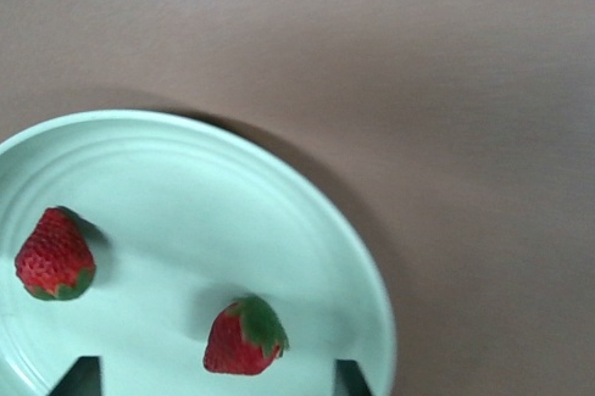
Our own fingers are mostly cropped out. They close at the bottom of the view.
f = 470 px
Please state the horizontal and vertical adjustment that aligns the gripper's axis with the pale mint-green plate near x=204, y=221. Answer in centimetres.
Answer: left 0.8; up 5.6
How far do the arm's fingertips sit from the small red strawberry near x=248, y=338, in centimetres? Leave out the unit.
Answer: 3.1
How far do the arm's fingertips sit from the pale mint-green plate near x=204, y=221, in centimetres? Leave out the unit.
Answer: 6.9
